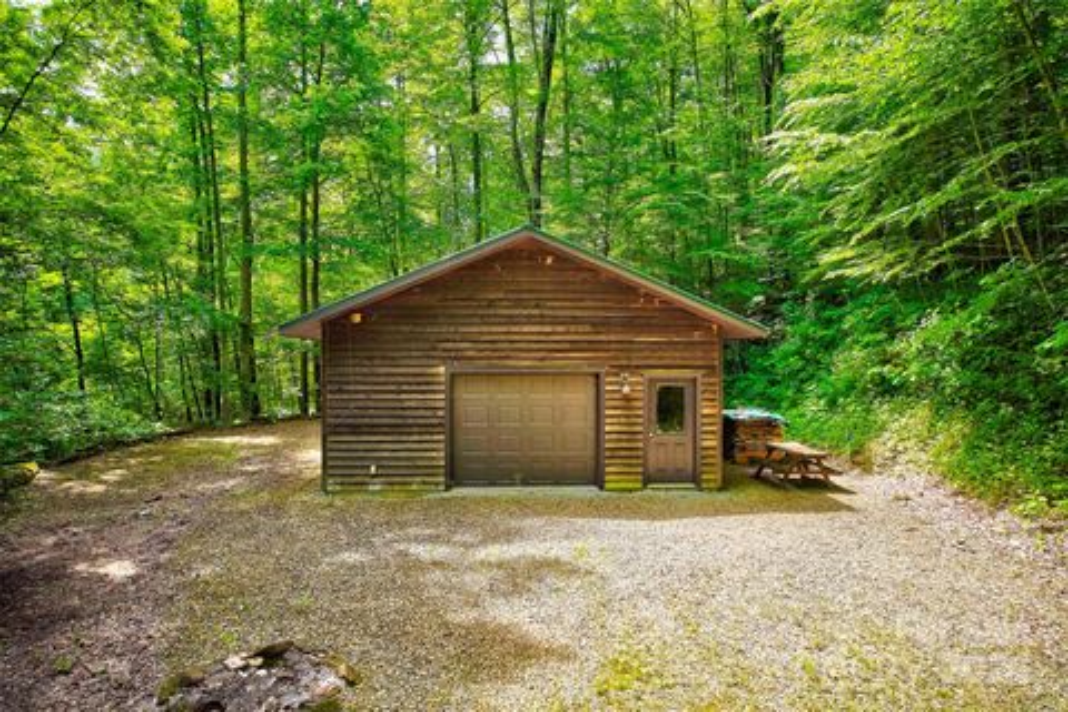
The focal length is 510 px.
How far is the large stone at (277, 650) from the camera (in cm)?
382.0
